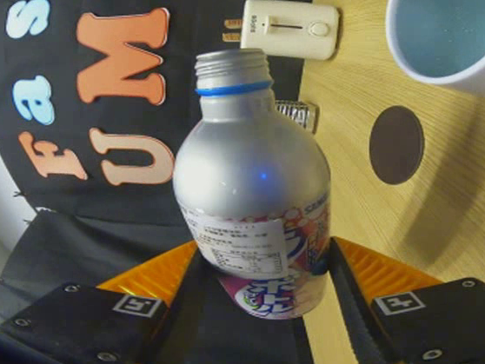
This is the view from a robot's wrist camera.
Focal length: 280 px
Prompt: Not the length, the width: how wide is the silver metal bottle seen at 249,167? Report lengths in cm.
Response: About 6.1 cm

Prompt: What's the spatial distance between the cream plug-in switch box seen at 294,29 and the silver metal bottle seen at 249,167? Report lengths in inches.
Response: About 15.2 in

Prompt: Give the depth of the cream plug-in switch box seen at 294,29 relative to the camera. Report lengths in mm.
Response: About 410 mm

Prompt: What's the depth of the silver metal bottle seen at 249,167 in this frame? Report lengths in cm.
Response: About 9.6 cm

